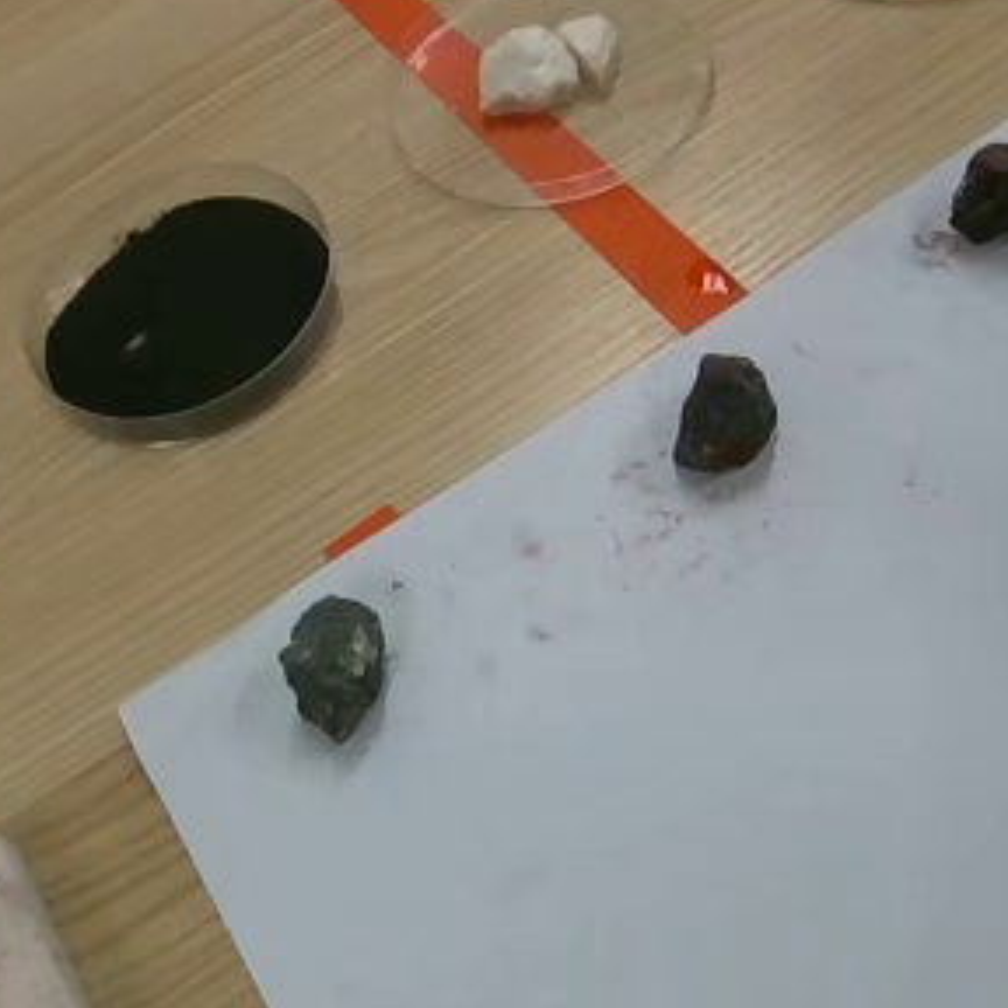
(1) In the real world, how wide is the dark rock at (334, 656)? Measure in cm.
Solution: ~2.3 centimeters
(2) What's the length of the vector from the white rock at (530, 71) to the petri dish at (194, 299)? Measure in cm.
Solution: ~11.2 centimeters
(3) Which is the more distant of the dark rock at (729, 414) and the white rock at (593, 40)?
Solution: the white rock
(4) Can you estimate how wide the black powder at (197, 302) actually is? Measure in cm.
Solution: ~7.9 centimeters
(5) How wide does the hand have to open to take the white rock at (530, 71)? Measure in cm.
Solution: ~2.7 centimeters
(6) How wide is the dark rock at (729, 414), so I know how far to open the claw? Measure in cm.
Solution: ~2.1 centimeters
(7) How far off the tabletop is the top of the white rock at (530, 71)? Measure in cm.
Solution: ~1.6 centimeters
